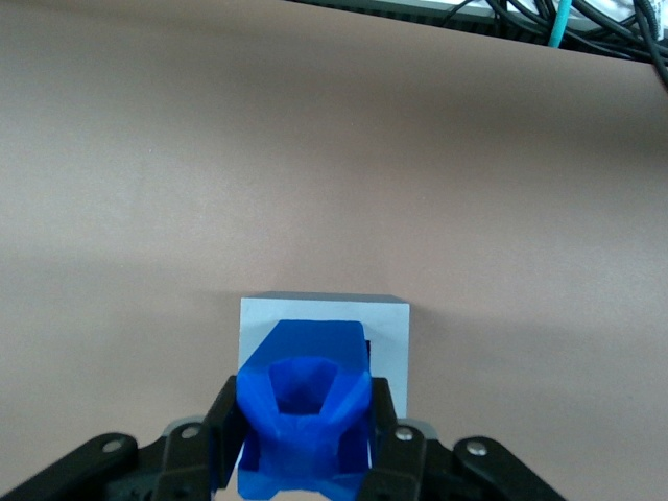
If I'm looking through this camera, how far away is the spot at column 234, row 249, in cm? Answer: The z-distance from the camera to the spot at column 234, row 249 is 29.5 cm.
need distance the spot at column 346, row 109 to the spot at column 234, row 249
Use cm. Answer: The real-world distance between the spot at column 346, row 109 and the spot at column 234, row 249 is approximately 13.3 cm.
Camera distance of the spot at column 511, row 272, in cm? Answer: The spot at column 511, row 272 is at a depth of 29.3 cm.
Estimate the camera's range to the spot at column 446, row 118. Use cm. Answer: From where the picture was taken, the spot at column 446, row 118 is about 29.8 cm away.
